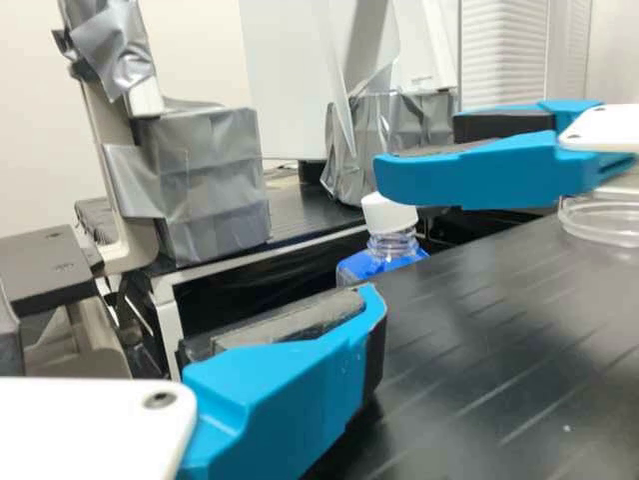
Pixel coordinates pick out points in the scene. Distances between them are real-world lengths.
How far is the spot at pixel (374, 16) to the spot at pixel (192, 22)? 710 millimetres
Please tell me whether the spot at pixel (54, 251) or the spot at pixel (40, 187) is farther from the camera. the spot at pixel (40, 187)
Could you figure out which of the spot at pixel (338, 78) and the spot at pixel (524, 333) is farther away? the spot at pixel (338, 78)
